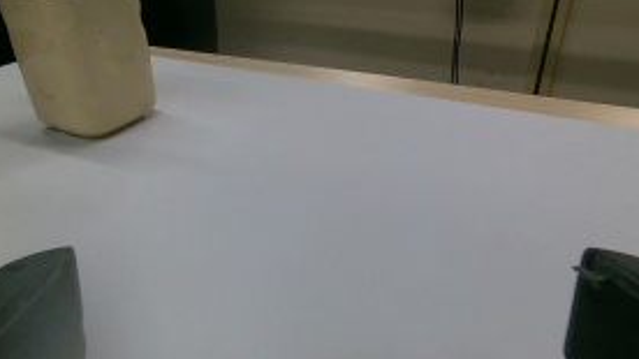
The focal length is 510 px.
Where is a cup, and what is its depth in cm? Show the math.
Location: (82, 52)
Edge pixels: (22, 70), (145, 28)
Span in the image = √((145 - 22)² + (70 - 28)²) = 130 px
True span ≈ 9.8 cm
Depth = focal length · true span / span in the image = 510 · 9.8 / 130 = 38.4 cm
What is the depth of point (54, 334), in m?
0.079
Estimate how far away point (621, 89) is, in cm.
128.2
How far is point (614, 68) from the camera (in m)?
1.266
